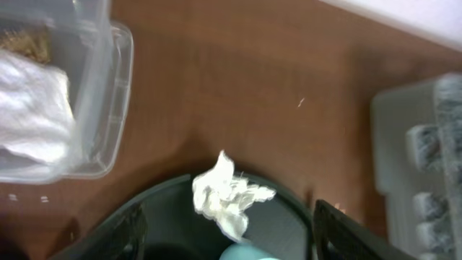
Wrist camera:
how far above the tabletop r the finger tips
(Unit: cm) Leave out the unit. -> 22.1
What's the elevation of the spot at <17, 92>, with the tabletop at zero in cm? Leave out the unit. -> 3.8
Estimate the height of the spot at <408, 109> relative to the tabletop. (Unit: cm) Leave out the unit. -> 6.5
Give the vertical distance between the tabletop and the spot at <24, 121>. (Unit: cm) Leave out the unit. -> 3.3
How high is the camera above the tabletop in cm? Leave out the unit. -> 31.7
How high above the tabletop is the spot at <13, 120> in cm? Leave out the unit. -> 3.6
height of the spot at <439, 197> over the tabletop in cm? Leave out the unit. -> 8.8
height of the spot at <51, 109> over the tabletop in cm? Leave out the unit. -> 2.6
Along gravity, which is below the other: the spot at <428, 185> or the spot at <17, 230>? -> spot at <17, 230>
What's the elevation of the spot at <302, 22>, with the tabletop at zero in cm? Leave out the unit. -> 0.0
